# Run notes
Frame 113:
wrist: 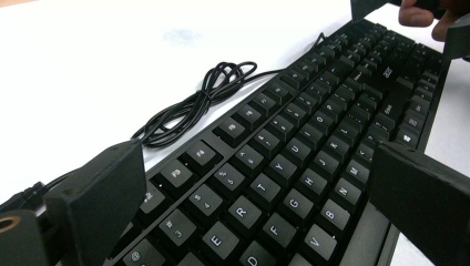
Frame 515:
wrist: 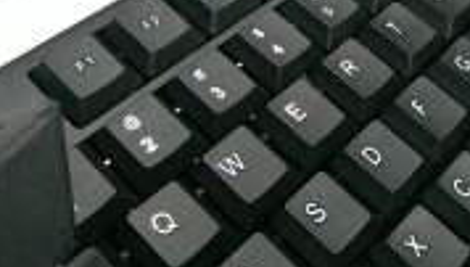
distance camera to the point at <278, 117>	12.7 centimetres.
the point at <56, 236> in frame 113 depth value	5.3 centimetres.
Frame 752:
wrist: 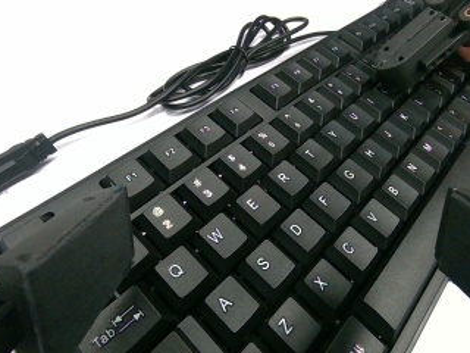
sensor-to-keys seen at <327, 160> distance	14.1 centimetres.
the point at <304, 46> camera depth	22.6 centimetres.
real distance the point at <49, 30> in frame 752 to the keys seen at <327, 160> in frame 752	19.3 centimetres.
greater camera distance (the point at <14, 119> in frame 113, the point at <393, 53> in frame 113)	The point at <393, 53> in frame 113.
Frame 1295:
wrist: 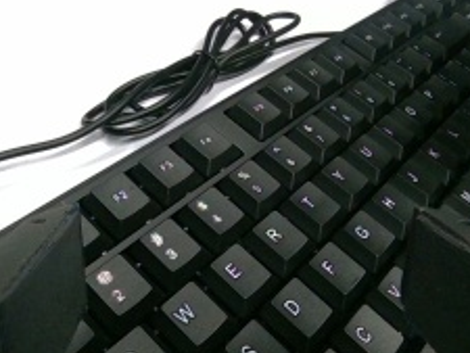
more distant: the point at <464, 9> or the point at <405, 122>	The point at <464, 9>.
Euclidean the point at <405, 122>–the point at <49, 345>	16.4 centimetres.
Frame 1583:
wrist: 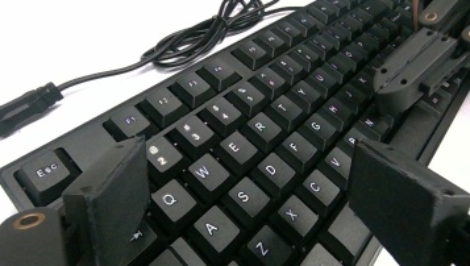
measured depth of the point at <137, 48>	18.7 centimetres.
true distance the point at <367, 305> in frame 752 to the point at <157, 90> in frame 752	15.0 centimetres.
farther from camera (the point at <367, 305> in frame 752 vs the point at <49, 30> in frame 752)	The point at <49, 30> in frame 752.
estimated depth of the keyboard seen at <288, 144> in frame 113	15.8 centimetres.
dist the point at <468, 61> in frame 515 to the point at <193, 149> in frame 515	7.2 centimetres.
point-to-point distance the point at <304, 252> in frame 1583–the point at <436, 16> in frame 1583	13.7 centimetres.
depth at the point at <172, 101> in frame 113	19.8 centimetres.
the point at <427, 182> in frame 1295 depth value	17.1 centimetres.
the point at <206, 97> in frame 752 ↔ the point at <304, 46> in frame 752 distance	9.7 centimetres.
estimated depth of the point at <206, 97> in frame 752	17.6 centimetres.
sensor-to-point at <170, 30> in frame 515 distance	13.6 centimetres.
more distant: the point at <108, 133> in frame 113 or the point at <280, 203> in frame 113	The point at <108, 133> in frame 113.
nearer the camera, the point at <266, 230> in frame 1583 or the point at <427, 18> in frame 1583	The point at <266, 230> in frame 1583.
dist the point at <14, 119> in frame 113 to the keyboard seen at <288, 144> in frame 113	18.8 centimetres.
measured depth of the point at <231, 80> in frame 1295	22.1 centimetres.
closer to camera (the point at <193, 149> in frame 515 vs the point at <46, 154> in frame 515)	The point at <46, 154> in frame 515.
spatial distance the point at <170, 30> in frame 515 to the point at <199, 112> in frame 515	2.2 centimetres.
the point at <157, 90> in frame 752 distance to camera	18.4 centimetres.
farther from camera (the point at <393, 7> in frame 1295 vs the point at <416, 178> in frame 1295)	The point at <393, 7> in frame 1295.
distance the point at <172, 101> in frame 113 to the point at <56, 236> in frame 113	15.3 centimetres.
